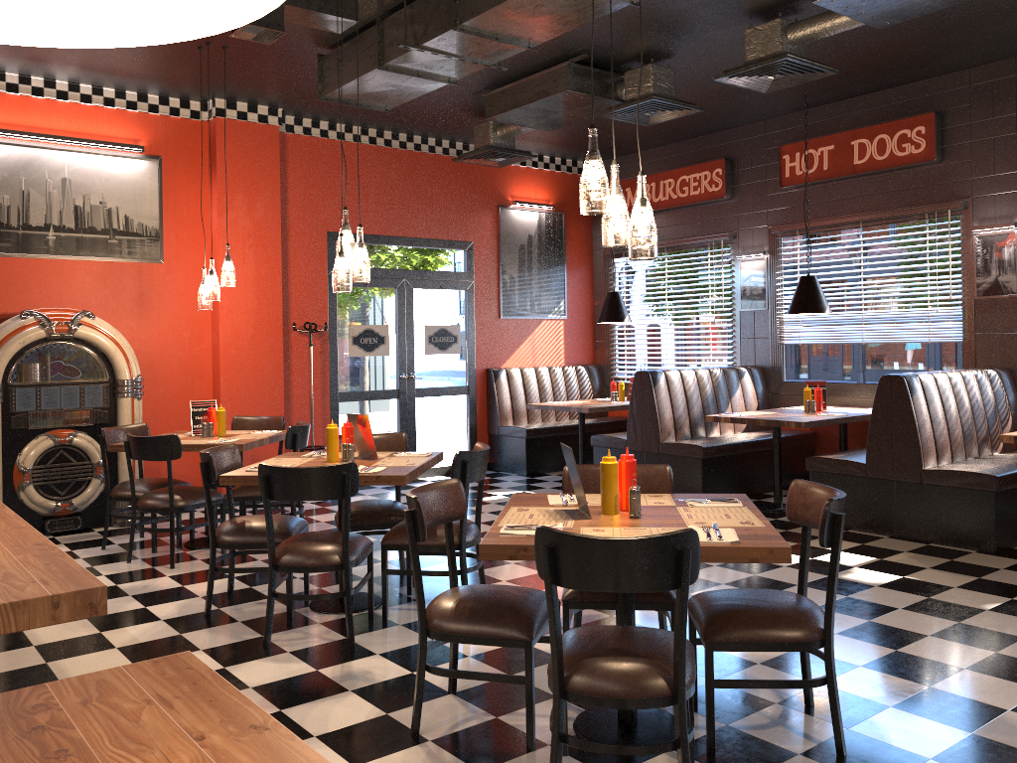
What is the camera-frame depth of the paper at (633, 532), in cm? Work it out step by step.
Opposite edges: (580, 529), (687, 529)
Physical span across the line of sight ≈ 34.6 cm
Span in pixels = 687 - 580 = 107 px
Focal length ≈ 880 px
Distance from the camera = focal length * physical span / span in pixels = 880 * 34.6 / 107 = 284.6 cm
